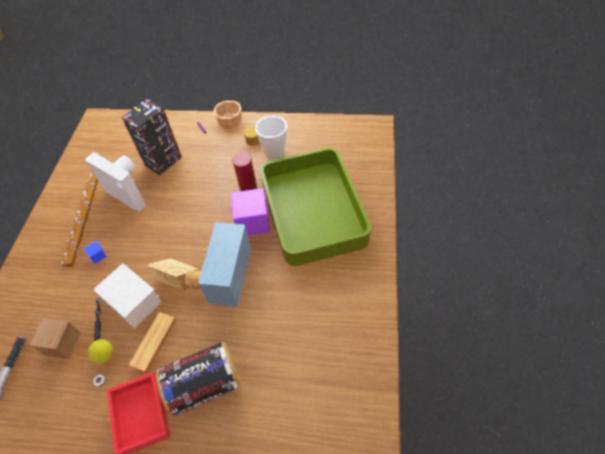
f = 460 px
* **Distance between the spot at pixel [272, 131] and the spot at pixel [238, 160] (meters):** 0.14
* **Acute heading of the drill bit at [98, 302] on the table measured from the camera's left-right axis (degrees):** 78
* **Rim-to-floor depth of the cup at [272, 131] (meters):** 0.08
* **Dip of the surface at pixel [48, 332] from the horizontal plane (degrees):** 0
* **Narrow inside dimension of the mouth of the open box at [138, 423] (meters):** 0.06
